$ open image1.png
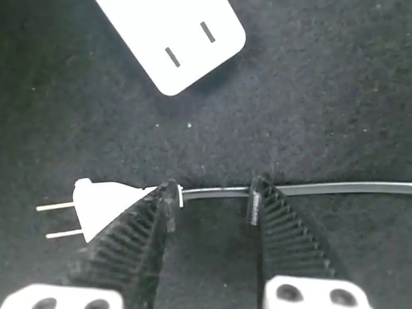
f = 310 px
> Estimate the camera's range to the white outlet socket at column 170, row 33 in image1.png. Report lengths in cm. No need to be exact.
10 cm.
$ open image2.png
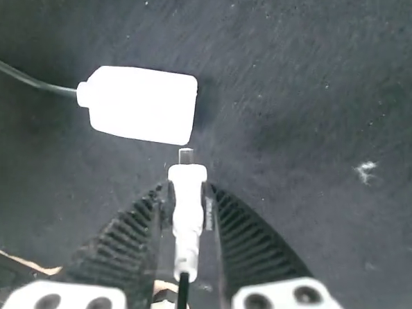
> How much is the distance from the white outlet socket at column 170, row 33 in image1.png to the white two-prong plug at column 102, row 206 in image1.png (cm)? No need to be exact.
7 cm.
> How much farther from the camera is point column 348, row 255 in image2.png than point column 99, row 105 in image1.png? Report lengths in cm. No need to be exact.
10 cm.
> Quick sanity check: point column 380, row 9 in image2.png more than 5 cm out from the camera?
Yes.
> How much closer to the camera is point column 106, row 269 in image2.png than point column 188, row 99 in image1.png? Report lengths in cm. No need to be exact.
3 cm.
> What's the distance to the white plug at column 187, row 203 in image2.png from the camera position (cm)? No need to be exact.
12 cm.
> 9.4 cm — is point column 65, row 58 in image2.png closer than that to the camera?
No.
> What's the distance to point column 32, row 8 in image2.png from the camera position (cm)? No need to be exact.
14 cm.
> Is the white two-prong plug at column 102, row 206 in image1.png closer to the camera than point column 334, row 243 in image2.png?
Yes.
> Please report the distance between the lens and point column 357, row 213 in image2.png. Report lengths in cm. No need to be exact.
19 cm.
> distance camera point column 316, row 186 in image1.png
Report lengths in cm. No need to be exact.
13 cm.
